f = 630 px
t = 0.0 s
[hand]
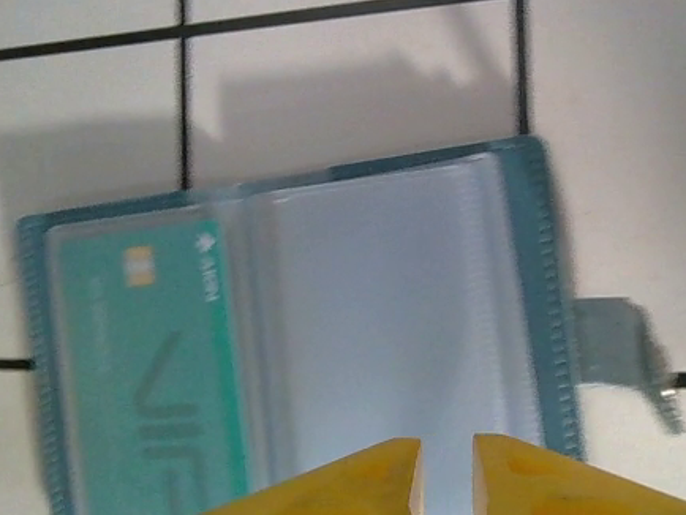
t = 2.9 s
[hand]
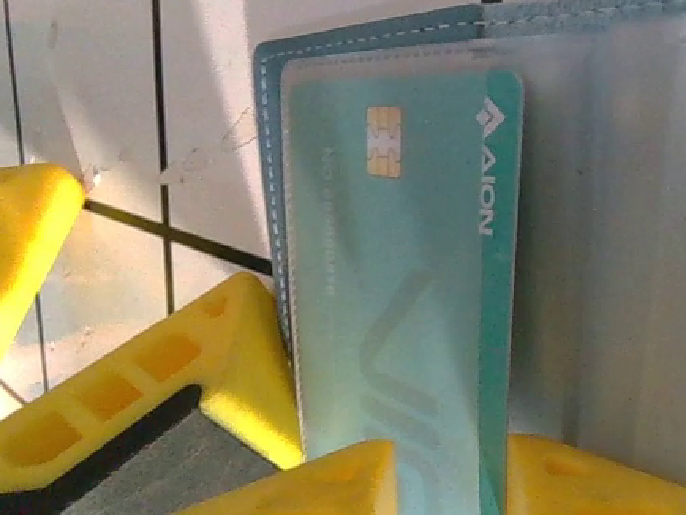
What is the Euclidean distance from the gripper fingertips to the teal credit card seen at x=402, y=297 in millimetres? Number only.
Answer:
27
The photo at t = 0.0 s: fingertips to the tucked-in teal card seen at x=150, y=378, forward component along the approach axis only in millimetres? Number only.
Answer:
72
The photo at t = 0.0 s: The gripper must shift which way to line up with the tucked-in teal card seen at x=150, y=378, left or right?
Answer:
left
